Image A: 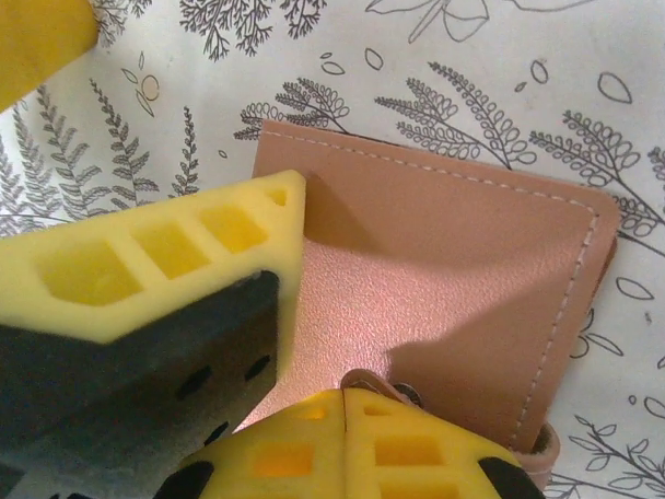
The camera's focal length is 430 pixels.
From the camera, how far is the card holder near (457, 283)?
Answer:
0.086m
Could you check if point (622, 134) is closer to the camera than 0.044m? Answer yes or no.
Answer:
No
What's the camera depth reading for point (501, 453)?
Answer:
0.064m
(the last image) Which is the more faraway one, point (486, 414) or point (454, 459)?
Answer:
Point (486, 414)
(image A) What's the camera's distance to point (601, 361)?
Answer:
0.083m
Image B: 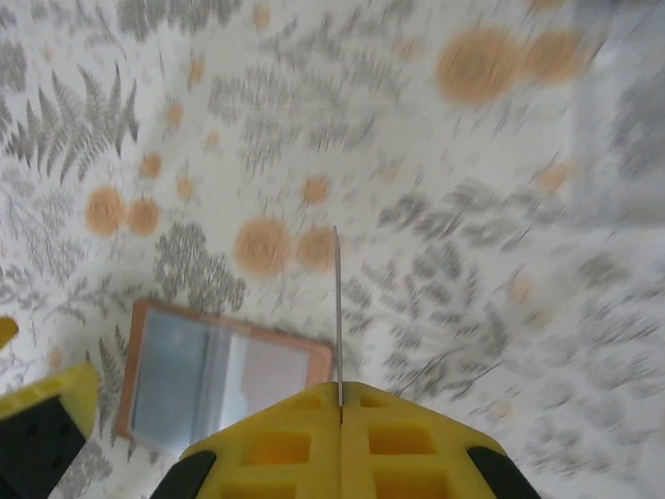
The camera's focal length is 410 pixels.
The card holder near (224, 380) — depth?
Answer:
0.278m
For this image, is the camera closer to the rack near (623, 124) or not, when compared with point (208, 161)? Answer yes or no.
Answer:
Yes
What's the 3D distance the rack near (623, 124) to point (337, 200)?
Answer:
0.160m
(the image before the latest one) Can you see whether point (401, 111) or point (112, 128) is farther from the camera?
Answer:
Point (112, 128)
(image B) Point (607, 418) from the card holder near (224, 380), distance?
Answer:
0.227m
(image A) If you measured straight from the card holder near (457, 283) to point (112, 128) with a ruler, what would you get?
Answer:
0.120m
